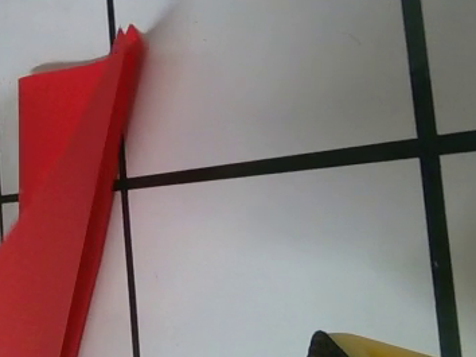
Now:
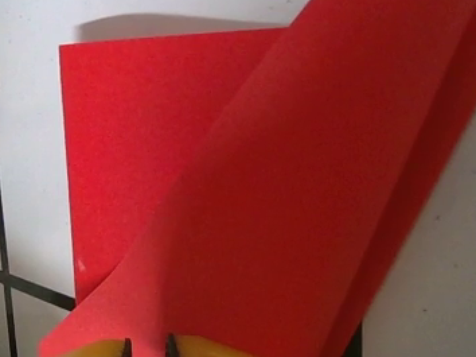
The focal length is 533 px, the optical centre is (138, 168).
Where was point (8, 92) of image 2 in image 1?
[2, 90]
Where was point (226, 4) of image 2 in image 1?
[77, 21]
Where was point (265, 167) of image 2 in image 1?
[86, 81]
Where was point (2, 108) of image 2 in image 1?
out of view
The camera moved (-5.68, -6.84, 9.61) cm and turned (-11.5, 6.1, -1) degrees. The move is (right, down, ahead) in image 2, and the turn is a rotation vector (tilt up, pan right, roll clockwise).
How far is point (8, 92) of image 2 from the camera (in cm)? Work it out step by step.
Same point in image 1: (2, 90)
Lens distortion: small
Corrected for the turn = (2, 90) rotated by (11.5, -6.1, 1) degrees = (-67, -32)
Parallax in y = -32 - 92 = -124 px
Pixels from centre = -32 - 168 = -200 px
Depth = (focal length * move down - pixels from centre * move ahead) / parallax = (533 * (-6.84) - (-200) * 9.61) / (-124) = (-3645.72 - (-1922)) / (-124) = -1723.72 / (-124) = 13.9 cm
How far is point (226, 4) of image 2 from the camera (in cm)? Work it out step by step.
Same point in image 1: (77, 21)
Lens distortion: small
Corrected for the turn = (77, 21) rotated by (11.5, -6.1, 1) degrees = (15, -109)
Parallax in x = 15 - 226 = -211 px
Pixels from centre = 15 - 138 = -123 px
Depth = (focal length * move right - pixels from centre * move ahead) / parallax = (533 * (-5.68) - (-123) * 9.61) / (-211) = (-3027.44 - (-1182.03)) / (-211) = -1845.41 / (-211) = 8.7 cm
